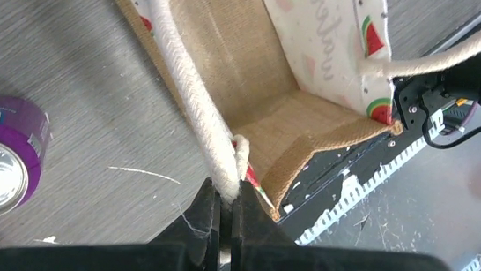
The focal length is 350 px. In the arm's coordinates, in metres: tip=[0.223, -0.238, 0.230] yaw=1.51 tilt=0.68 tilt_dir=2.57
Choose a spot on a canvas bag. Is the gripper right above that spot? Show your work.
Canvas bag: pixel (258, 76)
Going straight down, the gripper lands at: (144, 101)
Error right in the picture: about 0.119 m
Error up in the picture: about 0.023 m
Picture right, in the arm's axes = (cos(yaw), sin(yaw)) = (cos(1.51), sin(1.51)) = (0.061, 0.998)
Picture up, in the arm's axes = (-sin(yaw), cos(yaw)) = (-0.998, 0.061)
Move = error right * picture right + error up * picture up = 0.119 * (0.061, 0.998) + 0.023 * (-0.998, 0.061) = (-0.016, 0.120) m
Target = tip + move = (0.223, -0.238) + (-0.016, 0.120) = (0.207, -0.118) m
Length of the move = sqrt((-0.016)^2 + 0.120^2) = 0.121 m
Lined up (within 0.02 m)? 0.121 >= 0.02, so no
